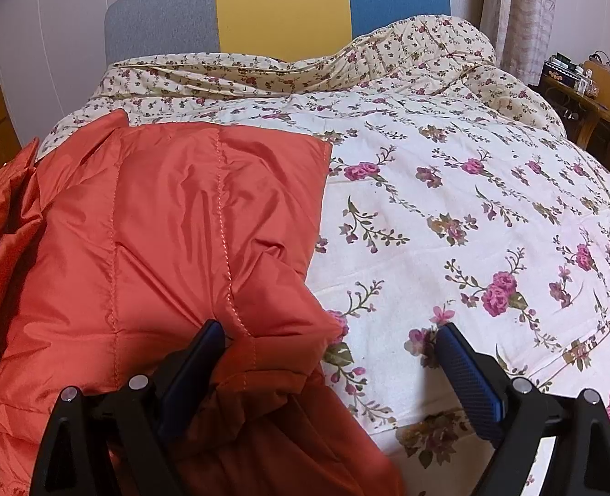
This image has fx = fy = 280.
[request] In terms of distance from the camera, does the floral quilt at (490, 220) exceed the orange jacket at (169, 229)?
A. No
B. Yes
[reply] B
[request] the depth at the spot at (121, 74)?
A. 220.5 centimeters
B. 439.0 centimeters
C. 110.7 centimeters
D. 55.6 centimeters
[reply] D
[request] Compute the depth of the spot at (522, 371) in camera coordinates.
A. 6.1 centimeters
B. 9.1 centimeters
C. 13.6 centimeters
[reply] B
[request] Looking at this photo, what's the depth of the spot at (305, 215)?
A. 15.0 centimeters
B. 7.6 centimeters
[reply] A
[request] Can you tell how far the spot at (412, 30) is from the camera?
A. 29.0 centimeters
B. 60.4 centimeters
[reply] B
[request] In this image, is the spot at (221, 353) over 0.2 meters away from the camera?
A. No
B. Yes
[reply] A
